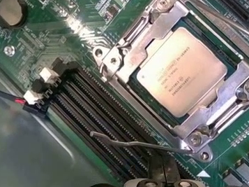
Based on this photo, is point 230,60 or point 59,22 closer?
point 230,60

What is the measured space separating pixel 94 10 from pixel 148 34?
0.04 m

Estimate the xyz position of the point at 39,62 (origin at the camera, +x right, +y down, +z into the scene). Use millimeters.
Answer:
(-60, -22, 197)

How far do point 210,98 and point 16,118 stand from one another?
126 mm

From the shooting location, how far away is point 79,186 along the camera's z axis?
17.9 centimetres

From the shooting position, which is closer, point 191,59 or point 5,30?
point 191,59

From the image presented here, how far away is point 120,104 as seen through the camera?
7.20 inches

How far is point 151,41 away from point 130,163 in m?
0.08

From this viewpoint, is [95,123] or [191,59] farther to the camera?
[95,123]

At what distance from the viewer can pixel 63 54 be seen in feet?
0.62

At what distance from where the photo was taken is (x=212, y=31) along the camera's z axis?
148 mm

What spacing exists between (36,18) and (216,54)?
12.2 cm

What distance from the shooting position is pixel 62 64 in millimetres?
170

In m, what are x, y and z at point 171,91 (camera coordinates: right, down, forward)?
(0.028, -0.001, 0.163)

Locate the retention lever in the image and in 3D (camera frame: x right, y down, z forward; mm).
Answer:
[127,143], at (2, 34, 185)

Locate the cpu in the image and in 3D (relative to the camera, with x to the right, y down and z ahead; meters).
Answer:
(181, 70), at (0.033, -0.013, 0.159)

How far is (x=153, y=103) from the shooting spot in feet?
0.56

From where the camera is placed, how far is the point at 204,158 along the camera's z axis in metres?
0.17

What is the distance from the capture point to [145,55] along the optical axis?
16.4cm
